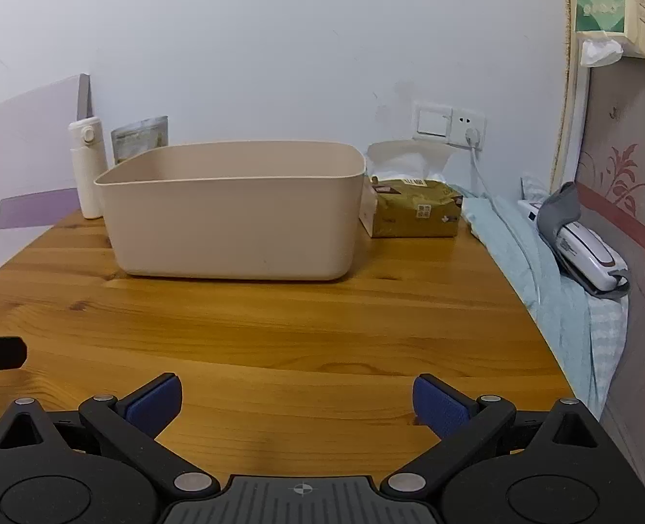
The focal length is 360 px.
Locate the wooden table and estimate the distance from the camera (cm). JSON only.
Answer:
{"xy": [280, 340], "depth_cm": 30.5}

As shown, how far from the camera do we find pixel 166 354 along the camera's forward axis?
0.916ft

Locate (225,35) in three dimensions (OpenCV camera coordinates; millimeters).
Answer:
(-205, -511, 672)

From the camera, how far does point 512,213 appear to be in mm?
573

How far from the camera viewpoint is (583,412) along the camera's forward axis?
0.236ft

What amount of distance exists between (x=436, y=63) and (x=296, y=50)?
30.7 cm

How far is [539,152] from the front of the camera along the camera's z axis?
0.77 m

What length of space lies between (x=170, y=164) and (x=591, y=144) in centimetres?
88.3

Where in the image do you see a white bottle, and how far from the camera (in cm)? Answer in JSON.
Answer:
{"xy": [87, 167], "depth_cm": 51.2}

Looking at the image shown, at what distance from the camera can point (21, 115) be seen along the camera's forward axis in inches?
26.20

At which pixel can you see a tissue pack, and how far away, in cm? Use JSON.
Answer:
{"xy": [413, 207], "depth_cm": 47.6}

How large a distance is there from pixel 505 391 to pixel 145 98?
899 mm

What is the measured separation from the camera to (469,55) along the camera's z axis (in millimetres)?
675

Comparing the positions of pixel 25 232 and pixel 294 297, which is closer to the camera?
pixel 294 297

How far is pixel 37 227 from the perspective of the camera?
0.76 m

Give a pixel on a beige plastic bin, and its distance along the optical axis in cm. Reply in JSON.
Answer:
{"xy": [233, 224], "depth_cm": 33.6}

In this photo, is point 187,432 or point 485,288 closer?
point 187,432

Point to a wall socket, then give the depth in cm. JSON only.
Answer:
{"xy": [448, 125], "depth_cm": 75.5}

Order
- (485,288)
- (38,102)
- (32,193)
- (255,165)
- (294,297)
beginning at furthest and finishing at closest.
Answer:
(32,193) > (38,102) > (255,165) > (485,288) > (294,297)

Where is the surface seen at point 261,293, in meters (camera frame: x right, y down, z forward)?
(-0.062, 0.032, 0.366)

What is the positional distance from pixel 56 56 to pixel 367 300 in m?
1.00

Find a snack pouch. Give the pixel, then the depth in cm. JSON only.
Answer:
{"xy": [140, 136], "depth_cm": 57.5}

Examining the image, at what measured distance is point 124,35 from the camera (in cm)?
65.2
